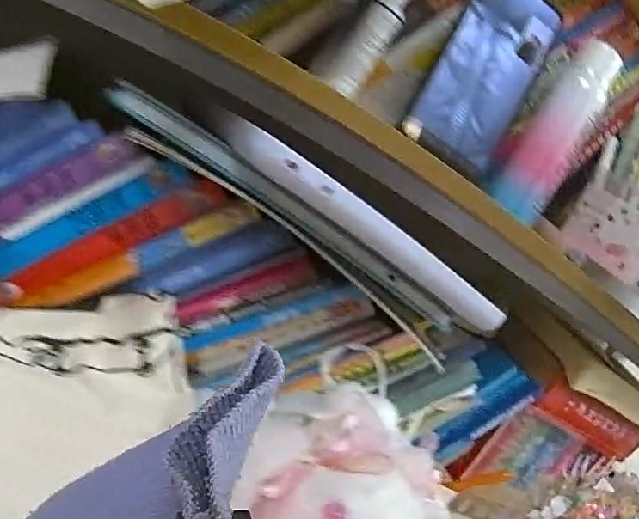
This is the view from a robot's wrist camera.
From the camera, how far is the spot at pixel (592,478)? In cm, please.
63.0 cm
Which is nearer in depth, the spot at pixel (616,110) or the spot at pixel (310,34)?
the spot at pixel (310,34)
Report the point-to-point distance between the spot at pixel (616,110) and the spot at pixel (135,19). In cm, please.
38.4 cm
